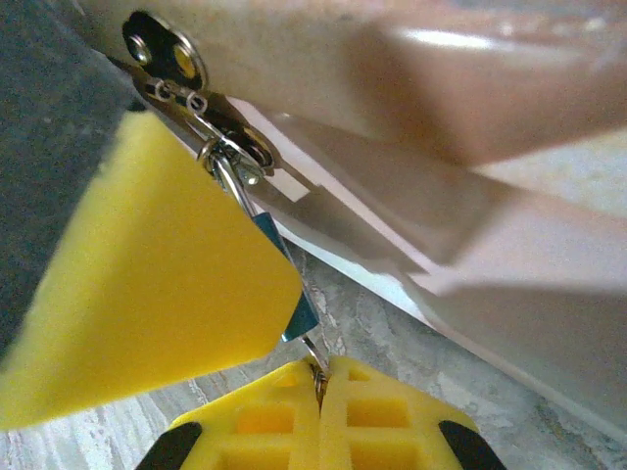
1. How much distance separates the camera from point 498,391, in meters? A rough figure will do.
About 0.10 meters.
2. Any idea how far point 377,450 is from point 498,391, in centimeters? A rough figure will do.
About 6 centimeters.
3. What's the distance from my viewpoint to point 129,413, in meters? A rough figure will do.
About 0.14 meters.
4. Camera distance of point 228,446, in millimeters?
About 59 millimeters.
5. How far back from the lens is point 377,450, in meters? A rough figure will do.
About 0.06 meters.
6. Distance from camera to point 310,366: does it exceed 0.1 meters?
Nope.
